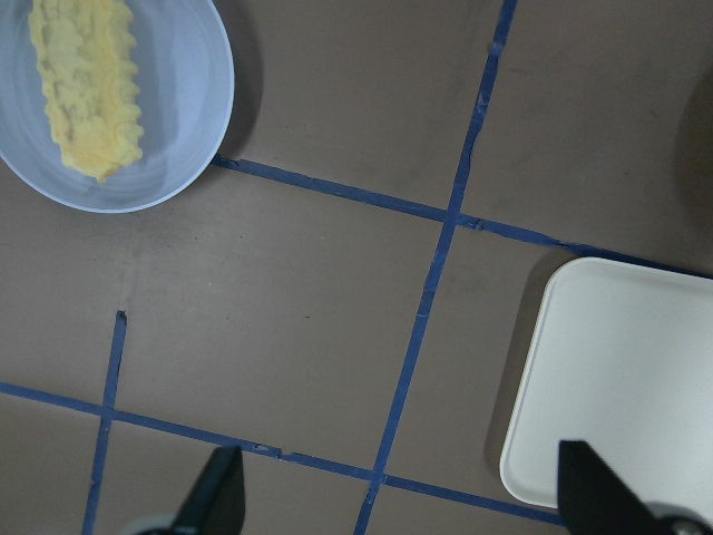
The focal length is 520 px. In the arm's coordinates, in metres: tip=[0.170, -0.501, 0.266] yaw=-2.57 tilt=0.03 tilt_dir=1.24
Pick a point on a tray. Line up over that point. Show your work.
Tray: at (624, 390)
Spot straight below the gripper: (382, 294)
Offset right in the picture ≈ 0.203 m
Offset up in the picture ≈ -0.087 m
Picture right, in the arm's axes = (cos(yaw), sin(yaw)) = (cos(-2.57), sin(-2.57)) = (-0.841, -0.541)
Picture up, in the arm's axes = (-sin(yaw), cos(yaw)) = (0.541, -0.841)
Move = offset right × picture right + offset up × picture up = 0.203 × (-0.841, -0.541) + (-0.087) × (0.541, -0.841) = (-0.218, -0.037) m
Goal = tip + move = (0.170, -0.501) + (-0.218, -0.037) = (-0.048, -0.538) m
Distance to move = √((-0.218)² + (-0.037)²) = 0.221 m
Lined up before moving (within 0.02 m)? 0.221 ≥ 0.02, so no
